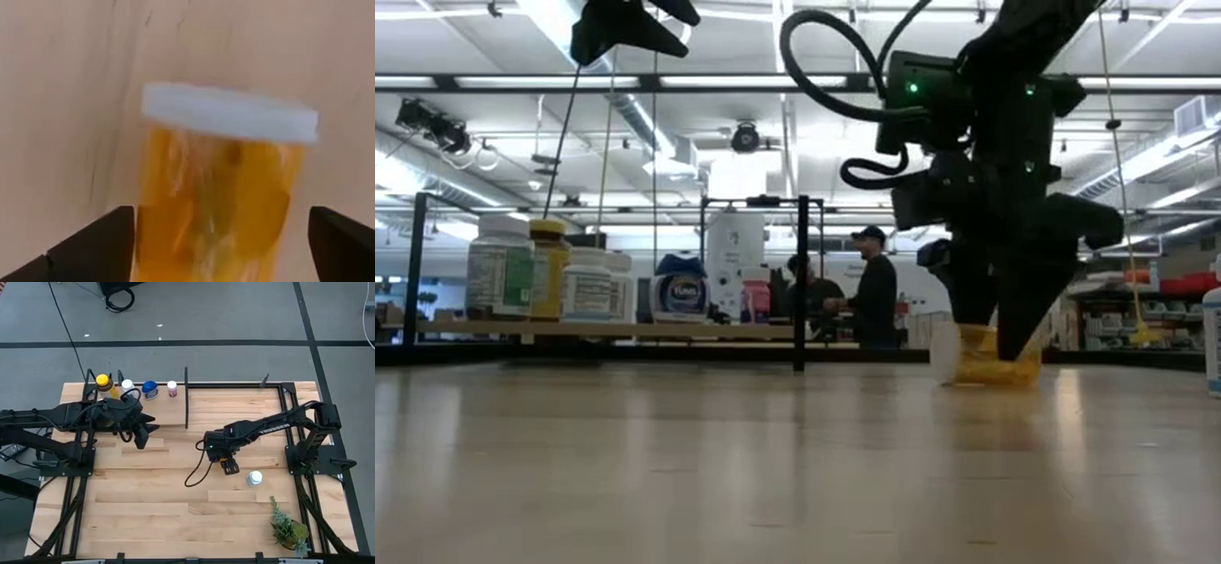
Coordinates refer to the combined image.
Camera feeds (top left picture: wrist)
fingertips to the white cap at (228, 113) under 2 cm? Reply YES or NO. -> NO
